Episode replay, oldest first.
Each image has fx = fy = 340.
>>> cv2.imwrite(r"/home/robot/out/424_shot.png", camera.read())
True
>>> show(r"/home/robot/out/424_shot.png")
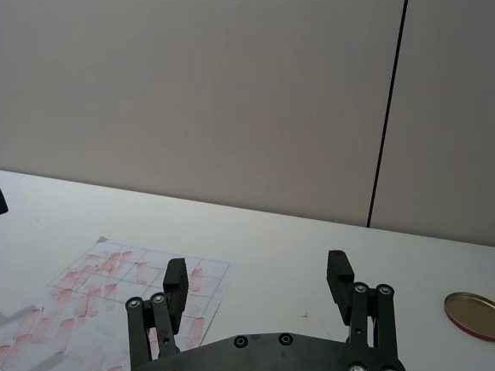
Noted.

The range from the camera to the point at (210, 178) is fifty-eight centimetres.
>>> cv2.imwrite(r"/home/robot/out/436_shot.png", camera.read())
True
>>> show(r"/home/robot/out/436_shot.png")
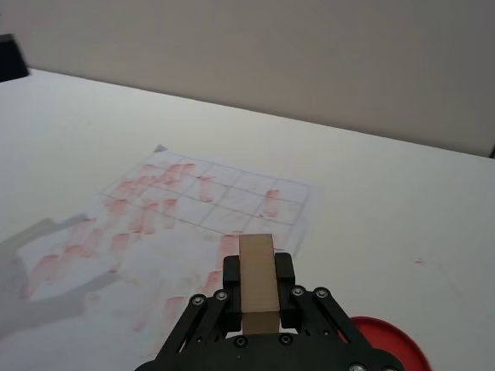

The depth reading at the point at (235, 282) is sixteen centimetres.
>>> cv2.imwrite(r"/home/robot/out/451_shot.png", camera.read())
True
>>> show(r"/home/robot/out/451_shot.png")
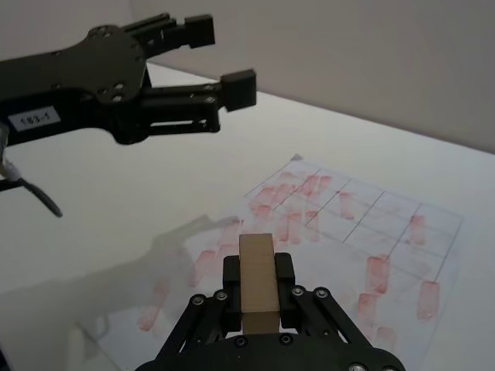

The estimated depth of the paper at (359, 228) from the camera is thirty-two centimetres.
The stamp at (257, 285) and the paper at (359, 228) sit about nineteen centimetres from each other.
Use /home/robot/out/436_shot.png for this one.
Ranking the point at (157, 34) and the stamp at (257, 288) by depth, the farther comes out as the point at (157, 34).
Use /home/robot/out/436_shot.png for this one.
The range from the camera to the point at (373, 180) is thirty-seven centimetres.
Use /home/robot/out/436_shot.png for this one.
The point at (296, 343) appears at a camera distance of eleven centimetres.
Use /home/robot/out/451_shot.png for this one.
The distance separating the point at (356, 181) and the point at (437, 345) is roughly nineteen centimetres.
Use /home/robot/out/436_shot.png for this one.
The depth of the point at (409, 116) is forty-two centimetres.
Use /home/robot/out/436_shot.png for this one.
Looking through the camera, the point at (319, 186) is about thirty-six centimetres away.
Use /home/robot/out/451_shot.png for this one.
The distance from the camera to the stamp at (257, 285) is sixteen centimetres.
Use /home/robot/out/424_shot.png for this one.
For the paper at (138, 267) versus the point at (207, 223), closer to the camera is the paper at (138, 267).
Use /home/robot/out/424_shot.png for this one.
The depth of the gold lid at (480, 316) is thirty-seven centimetres.
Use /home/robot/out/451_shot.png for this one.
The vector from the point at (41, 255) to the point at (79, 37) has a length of fifty-five centimetres.
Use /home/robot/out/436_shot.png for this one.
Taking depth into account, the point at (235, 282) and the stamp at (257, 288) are one centimetre apart.
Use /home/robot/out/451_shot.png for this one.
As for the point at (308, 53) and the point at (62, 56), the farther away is the point at (308, 53).
